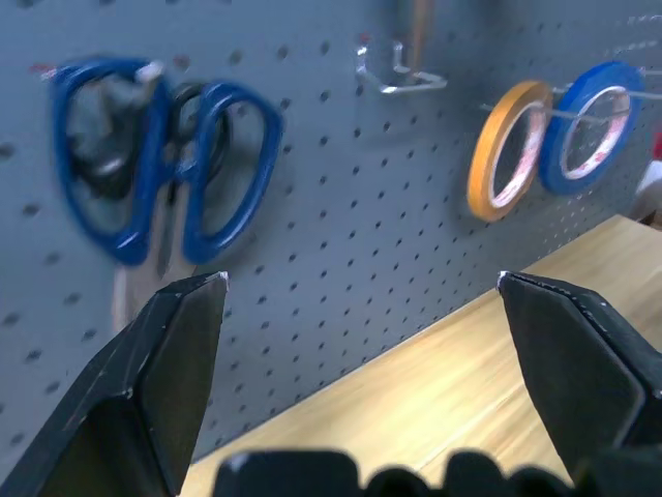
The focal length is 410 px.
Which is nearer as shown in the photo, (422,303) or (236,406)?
(236,406)

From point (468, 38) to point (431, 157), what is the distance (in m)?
0.085

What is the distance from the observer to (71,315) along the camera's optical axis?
0.209 metres

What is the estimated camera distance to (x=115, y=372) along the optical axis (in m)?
0.064

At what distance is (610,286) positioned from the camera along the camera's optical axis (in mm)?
452

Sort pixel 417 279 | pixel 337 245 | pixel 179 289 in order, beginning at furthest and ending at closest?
pixel 417 279 > pixel 337 245 > pixel 179 289

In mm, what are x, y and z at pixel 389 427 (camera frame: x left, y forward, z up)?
(-45, 314, -137)

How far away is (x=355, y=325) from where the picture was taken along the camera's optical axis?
0.372m

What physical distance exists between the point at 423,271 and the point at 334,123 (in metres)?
0.196

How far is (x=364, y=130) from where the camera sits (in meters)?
0.265

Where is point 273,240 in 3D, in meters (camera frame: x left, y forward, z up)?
(0.037, 0.264, 0.006)

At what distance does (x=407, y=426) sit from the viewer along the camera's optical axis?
31.5cm

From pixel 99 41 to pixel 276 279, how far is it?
6.67 inches

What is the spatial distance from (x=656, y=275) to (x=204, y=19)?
1.783ft

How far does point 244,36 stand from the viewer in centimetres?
19.5

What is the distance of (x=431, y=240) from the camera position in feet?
1.241

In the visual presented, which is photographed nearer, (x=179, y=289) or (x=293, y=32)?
(x=179, y=289)
